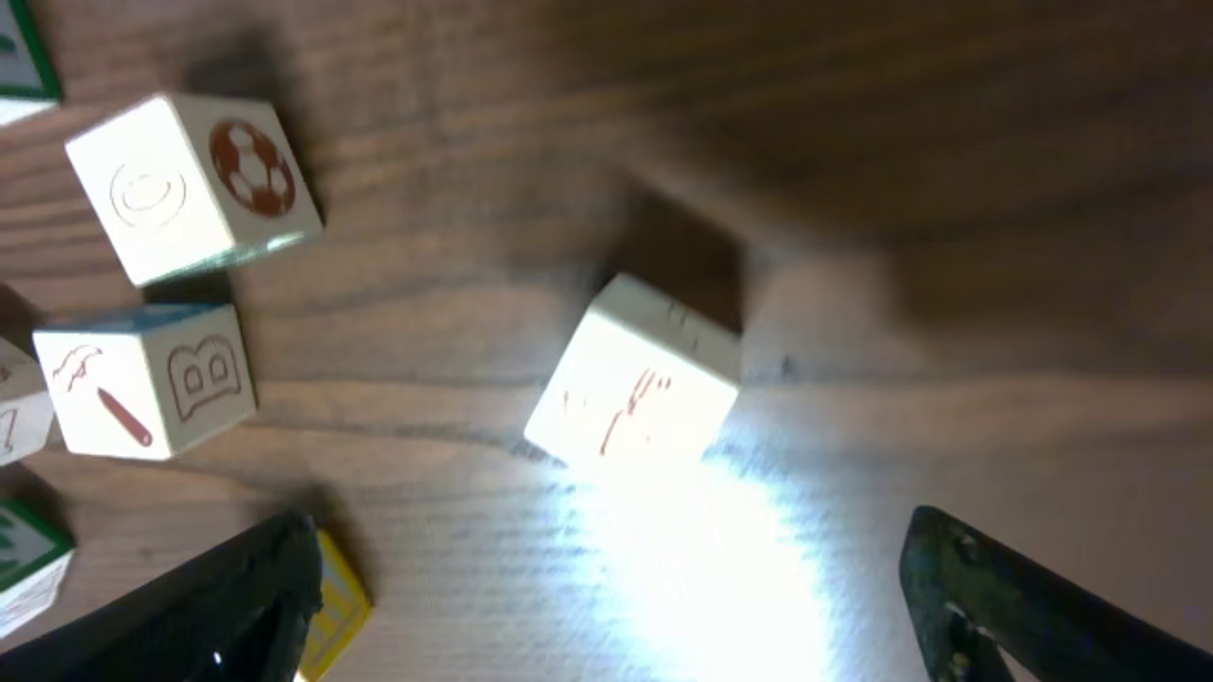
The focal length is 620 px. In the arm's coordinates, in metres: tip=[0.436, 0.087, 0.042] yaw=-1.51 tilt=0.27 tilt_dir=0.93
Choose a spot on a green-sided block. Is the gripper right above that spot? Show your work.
Green-sided block: pixel (31, 93)
Where the gripper would land: (625, 492)
Gap right in the image ~ -0.151 m
Gap up in the image ~ 0.076 m
Image right, in the arm's axes = (cos(yaw), sin(yaw)) = (cos(-1.51), sin(-1.51)) = (0.061, -0.998)
Image up, in the arm's axes = (-sin(yaw), cos(yaw)) = (0.998, 0.061)
Move = gap right * image right + gap up * image up = -0.151 * (0.061, -0.998) + 0.076 * (0.998, 0.061) = (0.067, 0.155) m
Goal = tip + move = (0.436, 0.087) + (0.067, 0.155) = (0.503, 0.242) m
Distance to move = sqrt(0.067**2 + 0.155**2) = 0.169 m
Lined up (within 0.02 m)? 0.169 >= 0.02, so no
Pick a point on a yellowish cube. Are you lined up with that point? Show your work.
Yellowish cube: pixel (338, 622)
Where the gripper would land: (625, 492)
Gap right in the image ~ -0.082 m
Gap up in the image ~ -0.061 m
Image right, in the arm's axes = (cos(yaw), sin(yaw)) = (cos(-1.51), sin(-1.51)) = (0.061, -0.998)
Image up, in the arm's axes = (-sin(yaw), cos(yaw)) = (0.998, 0.061)
Move = gap right * image right + gap up * image up = -0.082 * (0.061, -0.998) + (-0.061) * (0.998, 0.061) = (-0.066, 0.078) m
Goal = tip + move = (0.436, 0.087) + (-0.066, 0.078) = (0.370, 0.165) m
Distance to move = sqrt((-0.066)**2 + 0.078**2) = 0.102 m
Lined up (within 0.02 m)? 0.102 >= 0.02, so no
